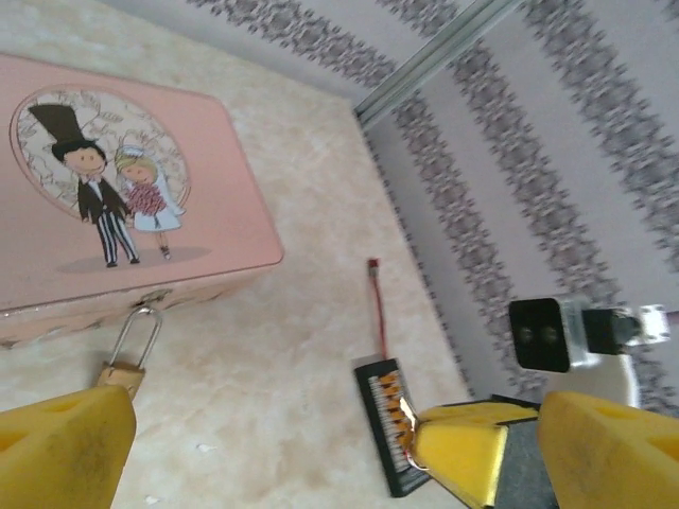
Pulling the pink tin box located at 212,200 to centre it in the picture: is the trailing edge its left or right side?
Options: left | right
Answer:
left
Which border of the frame, right or left, lies furthest from the pink tin box located at 212,200?
Options: right | left
Answer:
right
